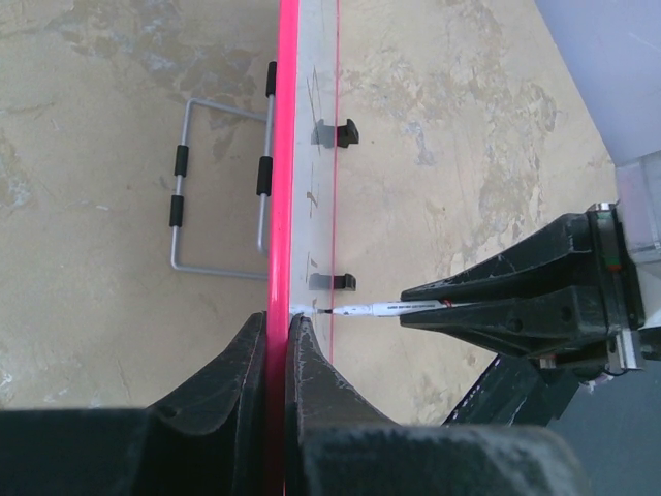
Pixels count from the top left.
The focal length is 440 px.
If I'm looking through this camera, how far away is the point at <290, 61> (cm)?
Roughly 13.1cm
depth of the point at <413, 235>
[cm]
Roughly 50.5cm
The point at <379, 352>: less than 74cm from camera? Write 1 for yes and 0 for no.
1
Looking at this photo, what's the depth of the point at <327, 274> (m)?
Roughly 0.409m
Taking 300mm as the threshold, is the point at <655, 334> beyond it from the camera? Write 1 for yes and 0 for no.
0
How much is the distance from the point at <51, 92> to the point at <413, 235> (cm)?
Roughly 37.2cm
